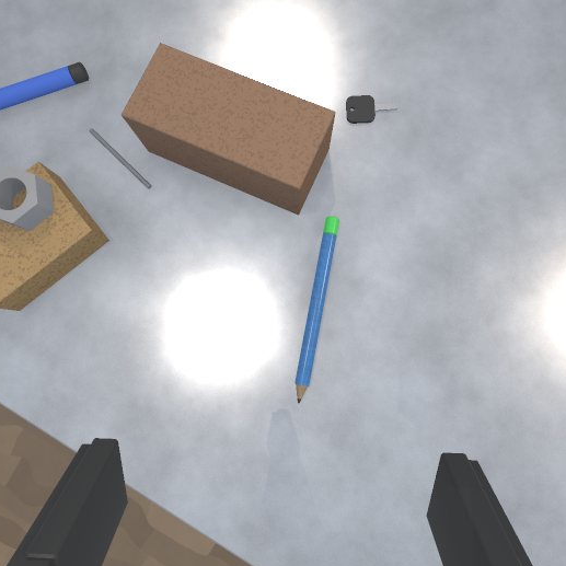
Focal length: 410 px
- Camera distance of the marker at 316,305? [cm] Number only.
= 31.7
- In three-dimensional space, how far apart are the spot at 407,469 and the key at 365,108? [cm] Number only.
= 28.9
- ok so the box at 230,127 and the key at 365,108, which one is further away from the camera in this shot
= key
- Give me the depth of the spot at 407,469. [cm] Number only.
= 30.8
